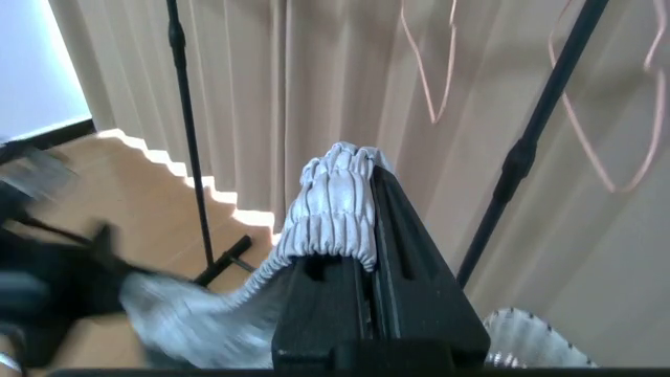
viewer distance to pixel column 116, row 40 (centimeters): 111
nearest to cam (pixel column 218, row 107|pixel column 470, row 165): pixel column 470, row 165
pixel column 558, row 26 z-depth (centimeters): 59
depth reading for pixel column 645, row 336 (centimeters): 83
